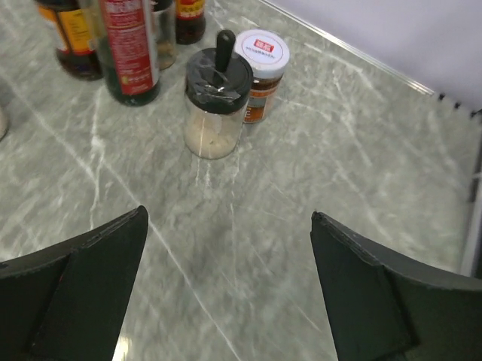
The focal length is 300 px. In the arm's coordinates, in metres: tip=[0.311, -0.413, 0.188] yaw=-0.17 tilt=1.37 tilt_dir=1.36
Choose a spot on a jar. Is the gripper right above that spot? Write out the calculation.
Jar: at (265, 50)
Going straight down, the gripper lands at: (205, 276)
Gap right in the image ≈ 0.042 m
Gap up in the image ≈ 0.213 m
Image right, in the arm's axes = (cos(yaw), sin(yaw)) = (cos(-0.17), sin(-0.17)) = (0.986, -0.169)
Image up, in the arm's axes = (-sin(yaw), cos(yaw)) = (0.169, 0.986)
Move = gap right · image right + gap up · image up = 0.042 · (0.986, -0.169) + 0.213 · (0.169, 0.986) = (0.077, 0.203) m
Goal = tip + move = (0.311, -0.413) + (0.077, 0.203) = (0.388, -0.210) m
Length of the move = √(0.077² + 0.203²) = 0.217 m
Lined up (within 0.02 m)? 0.217 ≥ 0.02, so no
